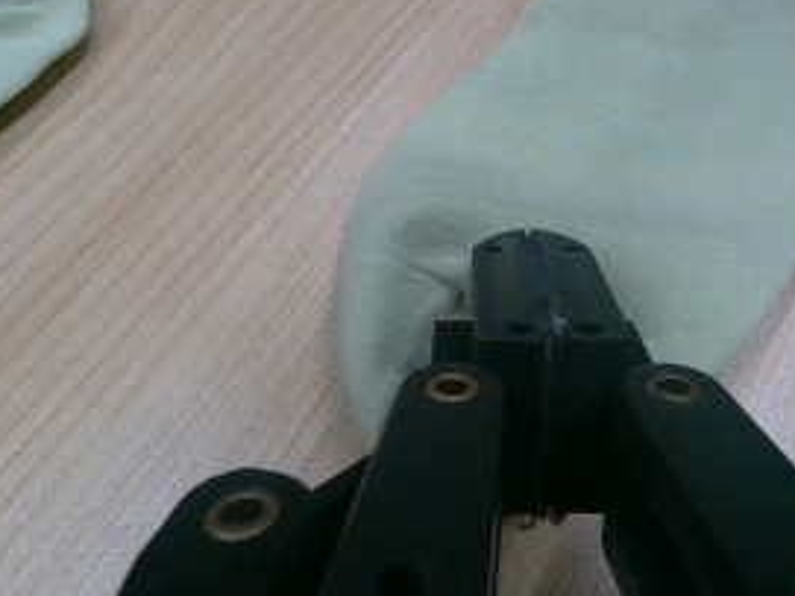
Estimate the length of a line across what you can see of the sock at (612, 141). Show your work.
Physical span ≈ 8.0 cm
Opposite edges: (493, 52), (791, 276)
Span in the image = √((791 − 493)² + (276 − 52)²) = 373 px
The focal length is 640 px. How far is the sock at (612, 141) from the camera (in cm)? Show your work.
Distance = focal length × physical span ÷ span in the image = 640 × 8.0 ÷ 373 = 13.7 cm
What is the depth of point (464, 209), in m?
0.11
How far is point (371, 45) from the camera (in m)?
0.15
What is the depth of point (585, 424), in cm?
7.4
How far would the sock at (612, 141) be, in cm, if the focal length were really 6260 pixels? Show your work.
Distance = focal length × physical span ÷ span in the image = 6260 × 8.0 ÷ 373 = 134.3 cm
